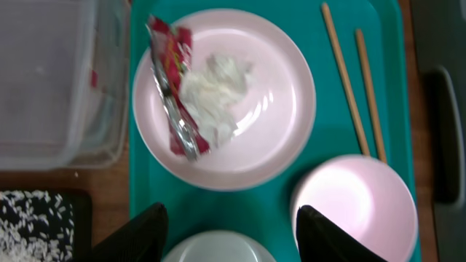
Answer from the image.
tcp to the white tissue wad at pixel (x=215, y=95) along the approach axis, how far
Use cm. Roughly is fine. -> 18 cm
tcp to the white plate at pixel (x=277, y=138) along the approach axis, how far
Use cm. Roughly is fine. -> 16 cm
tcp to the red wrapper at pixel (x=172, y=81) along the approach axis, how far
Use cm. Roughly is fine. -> 15 cm
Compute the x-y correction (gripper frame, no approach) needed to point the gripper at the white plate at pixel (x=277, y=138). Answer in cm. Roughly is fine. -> 5 cm right, 5 cm down
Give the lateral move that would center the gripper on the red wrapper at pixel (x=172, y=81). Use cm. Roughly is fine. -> 6 cm left
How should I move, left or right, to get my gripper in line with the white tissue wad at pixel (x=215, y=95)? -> Left
